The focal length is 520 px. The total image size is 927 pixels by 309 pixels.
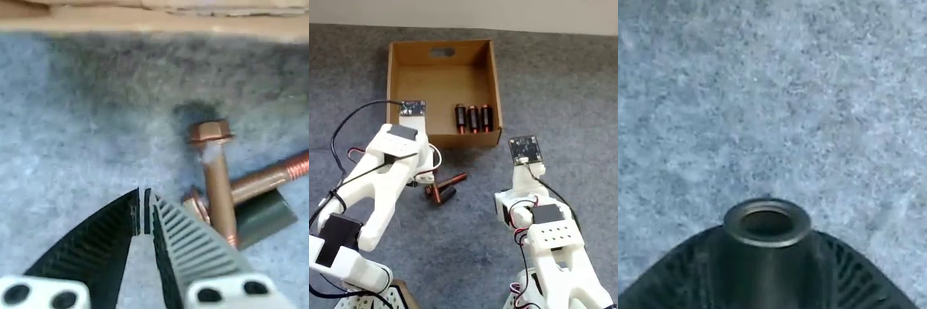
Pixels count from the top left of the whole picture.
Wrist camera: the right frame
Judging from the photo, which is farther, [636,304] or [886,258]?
[886,258]

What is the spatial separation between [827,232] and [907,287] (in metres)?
0.027

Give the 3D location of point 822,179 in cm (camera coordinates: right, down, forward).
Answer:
(1.4, 0.7, 15.0)

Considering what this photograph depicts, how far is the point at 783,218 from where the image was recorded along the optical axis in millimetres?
120

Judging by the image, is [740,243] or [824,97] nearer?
[740,243]

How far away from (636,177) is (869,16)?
0.082 m

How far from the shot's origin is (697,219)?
0.154 metres

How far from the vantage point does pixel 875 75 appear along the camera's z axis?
14.8 centimetres

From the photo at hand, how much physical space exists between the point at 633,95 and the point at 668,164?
2.3cm

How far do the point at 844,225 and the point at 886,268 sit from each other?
17 mm

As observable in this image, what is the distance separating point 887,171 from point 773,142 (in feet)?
0.112

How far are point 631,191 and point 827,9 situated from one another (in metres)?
0.077

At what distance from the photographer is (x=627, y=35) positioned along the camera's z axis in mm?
160

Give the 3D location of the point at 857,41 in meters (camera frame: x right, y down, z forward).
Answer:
(0.025, -0.033, 0.149)

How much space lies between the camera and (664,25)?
0.520 feet

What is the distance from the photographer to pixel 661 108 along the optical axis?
0.157 metres

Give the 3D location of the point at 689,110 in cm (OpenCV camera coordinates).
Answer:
(-2.4, -1.3, 15.6)

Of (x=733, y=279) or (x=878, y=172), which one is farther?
(x=878, y=172)

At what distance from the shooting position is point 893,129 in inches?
5.80

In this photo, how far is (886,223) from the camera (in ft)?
0.481

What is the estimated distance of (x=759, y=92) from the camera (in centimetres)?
15.3
